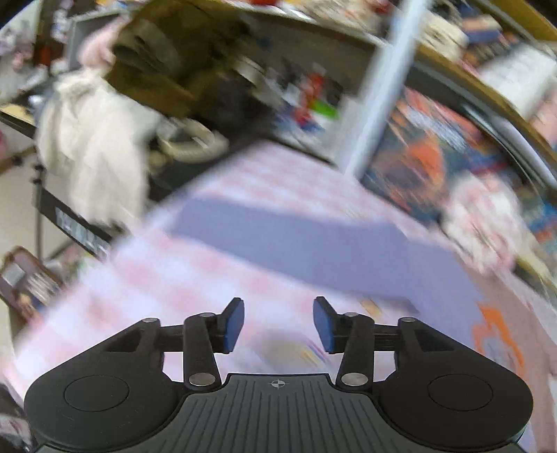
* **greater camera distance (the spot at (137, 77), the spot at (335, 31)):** The spot at (335, 31)
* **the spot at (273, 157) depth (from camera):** 18.8 in
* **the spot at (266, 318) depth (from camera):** 8.6 in
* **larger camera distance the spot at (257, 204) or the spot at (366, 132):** The spot at (366, 132)
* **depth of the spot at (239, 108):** 16.2 in
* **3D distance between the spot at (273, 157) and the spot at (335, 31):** 17.9 in
